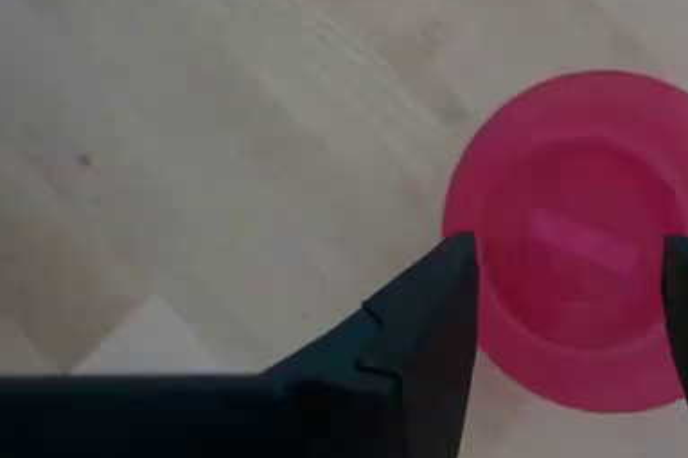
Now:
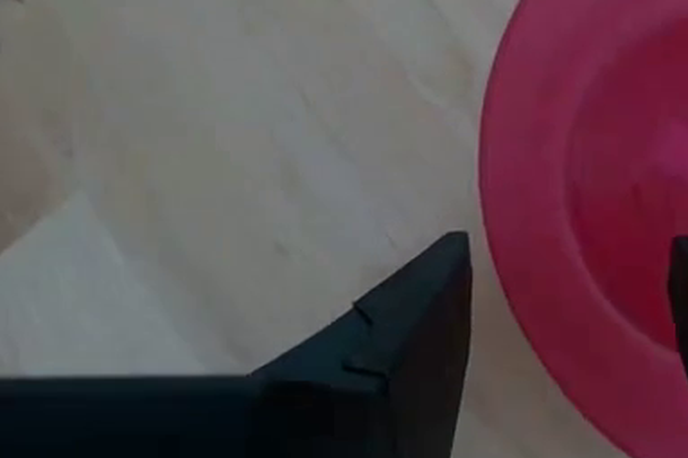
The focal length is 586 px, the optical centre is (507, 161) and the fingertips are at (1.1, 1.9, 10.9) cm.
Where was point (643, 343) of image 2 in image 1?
[541, 342]
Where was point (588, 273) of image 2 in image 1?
[498, 301]
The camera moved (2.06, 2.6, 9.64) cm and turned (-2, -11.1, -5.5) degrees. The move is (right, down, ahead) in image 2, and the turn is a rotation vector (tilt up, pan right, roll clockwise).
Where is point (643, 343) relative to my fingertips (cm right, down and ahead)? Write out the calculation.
In image 1: (541, 342)
Lens distortion: small, but the point shifts too little to triangulate reliably
Depth ≈ 12.9 cm
Right of the camera = (x - centre x) * depth / focal length = (643 - 507) * 12.9 / 586 = 3.0 cm
Down from the camera = (y - centre y) * depth / focal length = (343 - 161) * 12.9 / 586 = 4.0 cm
From the fingertips = (right, down, depth) - fingertips = (3.0, 4.0, 12.9) - (1.1, 1.9, 10.9) = (1.9, 2.1, 2.0) cm
If I closed now, would that point be between the fingertips? no
